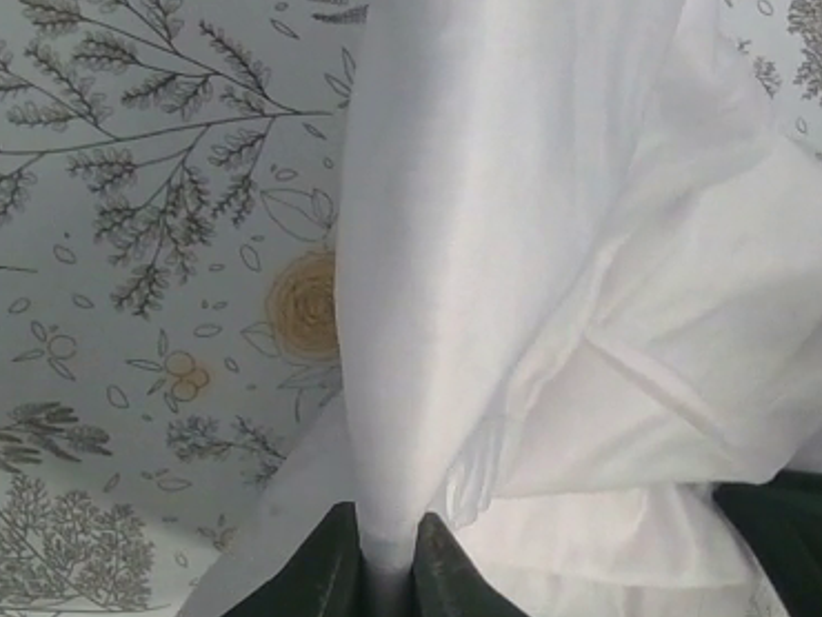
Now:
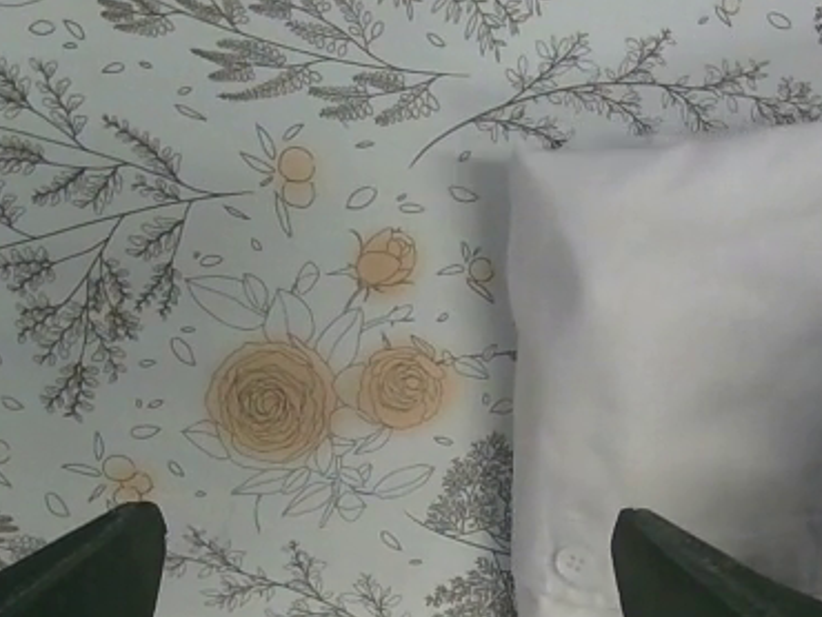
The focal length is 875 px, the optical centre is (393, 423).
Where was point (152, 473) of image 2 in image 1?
[209, 369]
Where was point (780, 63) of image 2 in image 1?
[758, 44]
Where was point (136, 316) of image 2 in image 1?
[211, 223]
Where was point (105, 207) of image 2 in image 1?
[192, 115]
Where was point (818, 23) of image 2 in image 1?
[791, 13]
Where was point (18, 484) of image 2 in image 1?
[82, 378]
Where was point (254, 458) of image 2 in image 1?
[301, 356]
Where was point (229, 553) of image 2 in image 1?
[270, 439]
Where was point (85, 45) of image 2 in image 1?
out of view
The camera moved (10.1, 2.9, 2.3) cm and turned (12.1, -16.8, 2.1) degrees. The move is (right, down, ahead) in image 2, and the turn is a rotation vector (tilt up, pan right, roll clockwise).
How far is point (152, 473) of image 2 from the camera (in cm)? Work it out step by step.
Same point in image 1: (209, 369)
Lens distortion: small
With the camera's turn undone = (209, 369) rotated by (-12.1, 16.8, -2.1) degrees = (470, 557)
Parallax in x = 470 - 152 = 318 px
Pixels from centre = 470 - 393 = 77 px
Depth = (focal length * move right - pixels from centre * move ahead) / parallax = (875 * 10.1 - 77 * 2.3) / 318 = (8837.5 - 177.1) / 318 = 8660.4 / 318 = 27.2 cm
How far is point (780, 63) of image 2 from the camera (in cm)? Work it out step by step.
Same point in image 1: (758, 44)
Lens distortion: small
With the camera's turn undone = (758, 44) rotated by (-12.1, 16.8, -2.1) degrees = (1055, 183)
Parallax in x = 1055 - 780 = 275 px
Pixels from centre = 1055 - 393 = 662 px
Depth = (focal length * move right - pixels from centre * move ahead) / parallax = (875 * 10.1 - 662 * 2.3) / 275 = (8837.5 - 1522.6) / 275 = 7314.9 / 275 = 26.6 cm
